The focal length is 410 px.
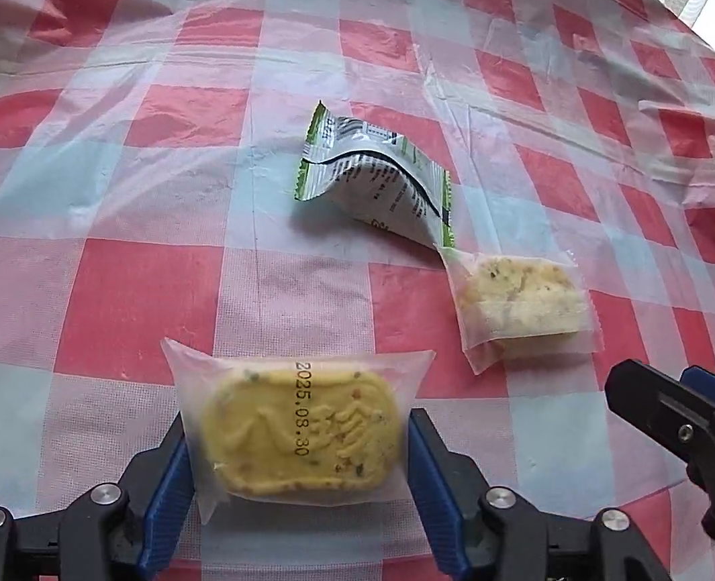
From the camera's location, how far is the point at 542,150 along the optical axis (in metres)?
0.26

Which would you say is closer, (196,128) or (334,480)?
(334,480)

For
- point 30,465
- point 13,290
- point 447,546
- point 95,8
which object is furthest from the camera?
point 95,8

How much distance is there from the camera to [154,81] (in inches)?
7.57

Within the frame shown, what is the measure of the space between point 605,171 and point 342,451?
301 millimetres

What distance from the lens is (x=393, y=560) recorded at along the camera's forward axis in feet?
0.37

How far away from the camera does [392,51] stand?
0.868 feet

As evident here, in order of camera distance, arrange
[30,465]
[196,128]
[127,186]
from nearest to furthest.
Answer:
[30,465] < [127,186] < [196,128]

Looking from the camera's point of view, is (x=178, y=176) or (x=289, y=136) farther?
(x=289, y=136)

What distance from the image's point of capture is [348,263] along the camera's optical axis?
0.16m

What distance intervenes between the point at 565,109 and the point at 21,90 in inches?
15.81

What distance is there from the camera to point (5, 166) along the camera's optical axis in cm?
14.0

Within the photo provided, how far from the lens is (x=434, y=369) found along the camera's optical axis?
0.495 feet

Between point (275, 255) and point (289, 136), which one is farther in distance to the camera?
point (289, 136)

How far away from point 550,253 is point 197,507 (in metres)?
0.20

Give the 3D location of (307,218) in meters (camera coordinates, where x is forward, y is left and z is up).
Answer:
(0.168, 0.020, 0.030)

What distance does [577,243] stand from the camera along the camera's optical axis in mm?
217

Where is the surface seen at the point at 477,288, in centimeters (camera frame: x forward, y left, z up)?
(15.6, -4.7, 0.1)

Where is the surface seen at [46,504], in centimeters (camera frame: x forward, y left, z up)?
(8.9, 9.4, -6.7)

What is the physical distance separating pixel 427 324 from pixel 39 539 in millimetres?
144

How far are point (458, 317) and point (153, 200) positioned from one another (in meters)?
0.13

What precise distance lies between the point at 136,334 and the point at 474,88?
0.27 meters

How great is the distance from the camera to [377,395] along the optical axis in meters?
0.11
